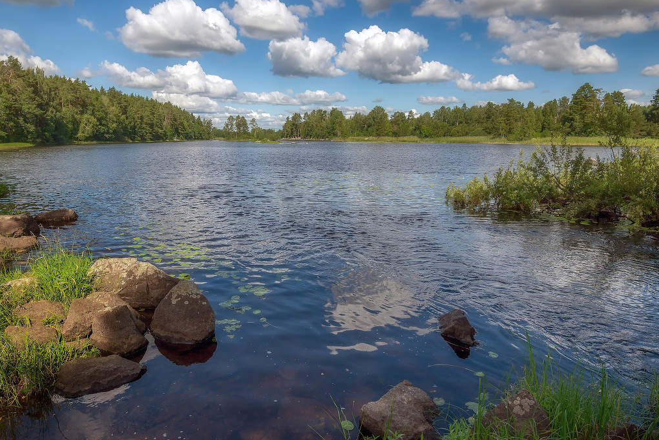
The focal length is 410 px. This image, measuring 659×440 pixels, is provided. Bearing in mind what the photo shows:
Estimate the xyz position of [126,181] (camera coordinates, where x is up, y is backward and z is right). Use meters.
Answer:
(4.31, -45.10, -23.27)

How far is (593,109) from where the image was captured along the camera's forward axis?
32.2 m

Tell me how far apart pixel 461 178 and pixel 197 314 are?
4680 centimetres

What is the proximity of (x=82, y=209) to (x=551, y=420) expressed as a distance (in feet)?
103

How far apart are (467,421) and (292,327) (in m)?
5.66

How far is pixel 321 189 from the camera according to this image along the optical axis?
4340 cm

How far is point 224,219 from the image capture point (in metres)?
27.2

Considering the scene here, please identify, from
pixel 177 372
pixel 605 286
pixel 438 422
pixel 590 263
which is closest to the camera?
pixel 438 422

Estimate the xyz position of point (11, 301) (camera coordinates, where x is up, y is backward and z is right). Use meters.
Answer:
(-2.22, -10.34, -8.73)

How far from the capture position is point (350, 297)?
14600 millimetres

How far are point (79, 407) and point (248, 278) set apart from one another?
8529 mm

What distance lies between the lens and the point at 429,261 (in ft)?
62.7

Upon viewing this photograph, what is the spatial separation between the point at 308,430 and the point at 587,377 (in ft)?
22.1

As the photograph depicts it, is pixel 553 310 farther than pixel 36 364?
Yes

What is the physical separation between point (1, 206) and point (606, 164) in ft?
140

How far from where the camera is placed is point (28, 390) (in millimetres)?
8144

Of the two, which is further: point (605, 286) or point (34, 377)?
point (605, 286)

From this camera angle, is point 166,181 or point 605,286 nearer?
point 605,286

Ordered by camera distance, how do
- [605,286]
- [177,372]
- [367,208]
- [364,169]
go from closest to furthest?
1. [177,372]
2. [605,286]
3. [367,208]
4. [364,169]

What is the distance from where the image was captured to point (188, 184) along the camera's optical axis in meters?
45.1

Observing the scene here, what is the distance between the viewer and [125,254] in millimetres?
18290

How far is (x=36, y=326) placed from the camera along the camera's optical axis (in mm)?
9363

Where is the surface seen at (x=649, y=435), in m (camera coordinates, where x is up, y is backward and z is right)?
(-3.17, -6.39, 4.63)
